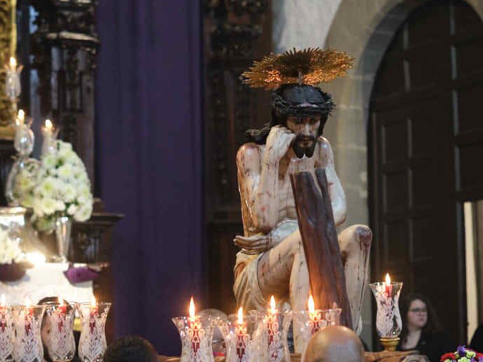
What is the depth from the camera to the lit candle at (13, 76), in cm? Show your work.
Edge pixels: (14, 56), (12, 102)
Actual size across the view ≈ 30.6 cm
Size in the image = √((14 - 12)² + (102 - 56)²) = 46 px
Focal length ≈ 1290 px
Depth = focal length × actual size / size in the image = 1290 × 30.6 / 46 = 858.1 cm
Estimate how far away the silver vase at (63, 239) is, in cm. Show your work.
Edge pixels: (64, 216), (61, 262)
Actual size across the view ≈ 30.5 cm
Size in the image = √((64 - 61)² + (262 - 216)²) = 46 px
Depth = focal length × actual size / size in the image = 1290 × 30.5 / 46 = 855.3 cm
